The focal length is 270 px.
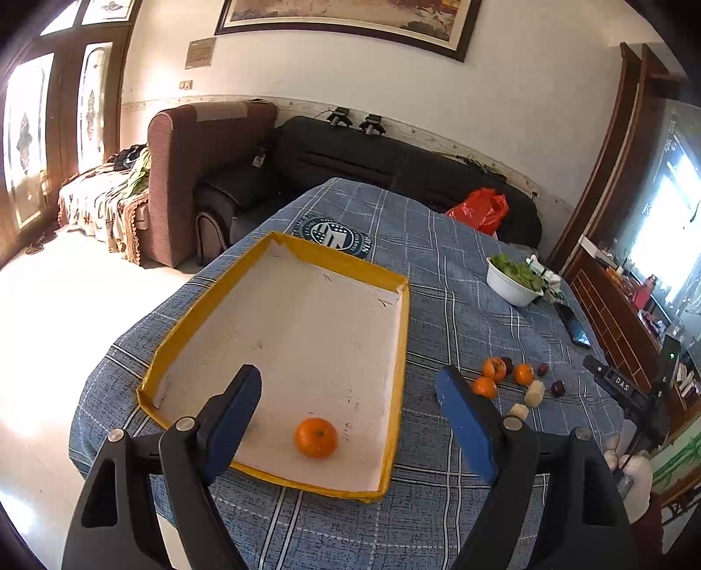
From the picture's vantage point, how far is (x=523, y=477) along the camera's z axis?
1.81 inches

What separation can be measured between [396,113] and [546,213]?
4.195 feet

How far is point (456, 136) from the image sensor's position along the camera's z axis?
4.758 ft

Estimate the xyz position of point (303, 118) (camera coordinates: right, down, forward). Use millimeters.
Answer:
(-294, -1141, 1452)

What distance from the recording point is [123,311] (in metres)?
1.03

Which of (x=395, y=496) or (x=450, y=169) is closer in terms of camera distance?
(x=395, y=496)

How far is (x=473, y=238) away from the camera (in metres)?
0.71

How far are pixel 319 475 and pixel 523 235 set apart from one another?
5.711ft

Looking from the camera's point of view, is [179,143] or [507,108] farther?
[507,108]

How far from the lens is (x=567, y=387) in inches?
13.99

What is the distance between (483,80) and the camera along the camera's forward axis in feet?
3.81

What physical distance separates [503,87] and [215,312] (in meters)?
1.99

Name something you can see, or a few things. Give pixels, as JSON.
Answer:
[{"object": "yellow-rimmed tray", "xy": [396, 351]}]

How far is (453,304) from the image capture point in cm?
44.0

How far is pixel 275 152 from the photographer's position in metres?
1.48

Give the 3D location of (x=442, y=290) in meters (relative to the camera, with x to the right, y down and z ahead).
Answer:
(0.162, -0.009, 0.454)

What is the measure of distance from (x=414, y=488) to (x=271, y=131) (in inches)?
76.21

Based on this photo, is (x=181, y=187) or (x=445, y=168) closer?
(x=181, y=187)
